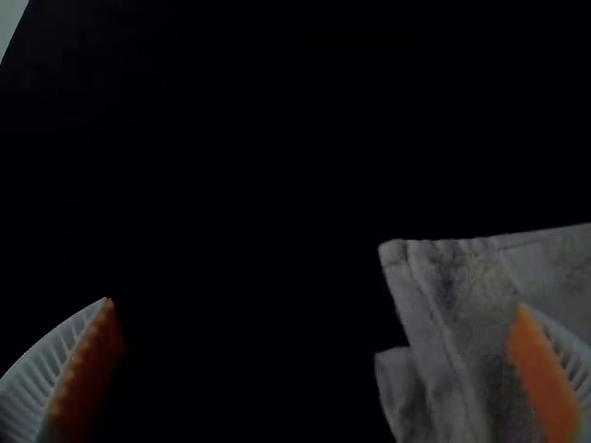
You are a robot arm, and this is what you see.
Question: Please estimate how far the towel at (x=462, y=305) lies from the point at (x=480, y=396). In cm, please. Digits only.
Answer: 4.5

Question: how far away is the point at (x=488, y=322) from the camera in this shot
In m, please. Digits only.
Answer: 0.219

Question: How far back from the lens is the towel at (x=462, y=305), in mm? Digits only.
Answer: 224

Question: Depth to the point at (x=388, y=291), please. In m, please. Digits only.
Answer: 0.231

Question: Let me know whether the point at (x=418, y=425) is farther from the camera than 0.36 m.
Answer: No

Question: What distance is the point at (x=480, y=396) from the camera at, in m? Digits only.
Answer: 0.198

